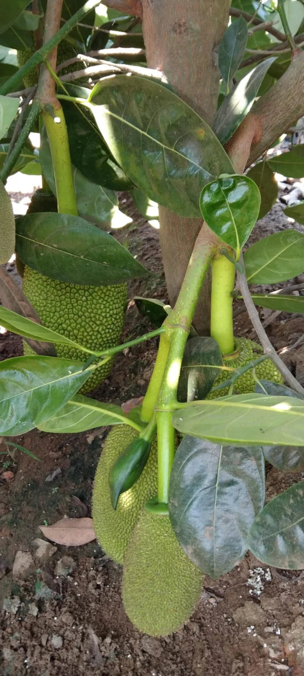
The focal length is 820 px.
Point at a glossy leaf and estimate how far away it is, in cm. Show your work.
Pixel: (158, 141)
Edge pixels: (103, 79), (201, 187)
Span in pixels = sqrt((201 - 103)^2 + (187 - 79)^2) = 146 px
True span ≈ 14.4 cm
Depth = focal length * true span / span in pixels = 820 * 14.4 / 146 = 80.9 cm
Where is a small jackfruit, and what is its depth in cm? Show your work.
Pixel: (127, 501)
Edge pixels: (113, 558), (129, 426)
Span in pixels = sqrt((129 - 113)^2 + (558 - 426)^2) = 133 px
True span ≈ 14.0 cm
Depth = focal length * true span / span in pixels = 820 * 14.0 / 133 = 86.3 cm
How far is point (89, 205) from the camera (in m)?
1.03
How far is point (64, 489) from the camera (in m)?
1.08
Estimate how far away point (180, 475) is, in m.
0.74
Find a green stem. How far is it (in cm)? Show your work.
Pixel: (60, 160)
Edge pixels: (46, 106), (70, 213)
Span in pixels = sqrt((70 - 46)^2 + (213 - 106)^2) = 110 px
True span ≈ 12.2 cm
Depth = focal length * true span / span in pixels = 820 * 12.2 / 110 = 90.9 cm
